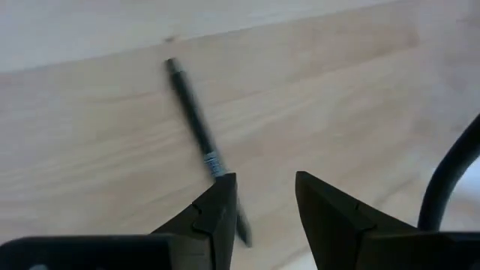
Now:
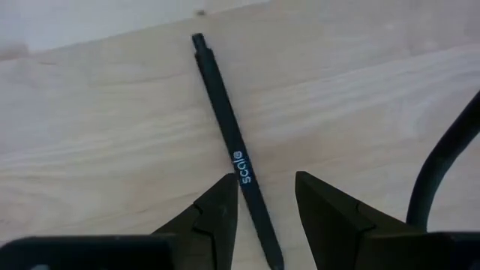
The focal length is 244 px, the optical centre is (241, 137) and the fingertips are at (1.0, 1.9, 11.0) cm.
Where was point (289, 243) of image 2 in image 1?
[252, 216]
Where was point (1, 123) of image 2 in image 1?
out of view
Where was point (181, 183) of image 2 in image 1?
[156, 189]
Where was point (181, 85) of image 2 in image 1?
[155, 102]
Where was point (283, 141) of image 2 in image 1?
[240, 140]
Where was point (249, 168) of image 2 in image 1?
[221, 164]
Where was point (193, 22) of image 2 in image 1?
[163, 48]
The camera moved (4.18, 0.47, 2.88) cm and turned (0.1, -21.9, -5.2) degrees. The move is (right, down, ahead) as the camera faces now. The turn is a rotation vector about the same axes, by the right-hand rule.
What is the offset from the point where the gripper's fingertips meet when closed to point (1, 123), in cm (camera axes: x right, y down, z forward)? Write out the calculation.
Same point in image 1: out of view, so can't triangulate
Depth by eye ≈ 13.2 cm
Right of the camera ≈ -13.2 cm
Down from the camera ≈ -0.8 cm
Offset = (right, down, depth) − fingertips = (-13.2, -0.8, 13.2) − (1.0, 1.9, 11.0) = (-14.2, -2.7, 2.2) cm
Between the fingers? no
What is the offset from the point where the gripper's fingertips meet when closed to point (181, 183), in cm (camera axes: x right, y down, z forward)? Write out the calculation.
Same point in image 1: (156, 189)
Lens distortion: small
Corrected for the turn = (156, 189) rotated by (-0.1, 21.9, 5.2) degrees = (248, 183)
Shift in x = 248 − 181 = 67 px
Pixels from centre = 248 − 241 = 7 px
Depth = (focal length × move right − pixels from centre × move ahead) ÷ shift = (244 × 4.18 − 7 × 2.88) ÷ 67 = (1019.92 − 20.16) ÷ 67 = 999.76 ÷ 67 = 14.9 cm
Right of the camera = (x − centre x) × depth ÷ focal length = (181 − 241) × 14.9 ÷ 244 = -3.7 cm
Down from the camera = (y − centre y) × depth ÷ focal length = (183 − 137) × 14.9 ÷ 244 = 2.8 cm
Offset = (right, down, depth) − fingertips = (-3.7, 2.8, 14.9) − (1.0, 1.9, 11.0) = (-4.7, 0.9, 3.9) cm
Between the fingers? no
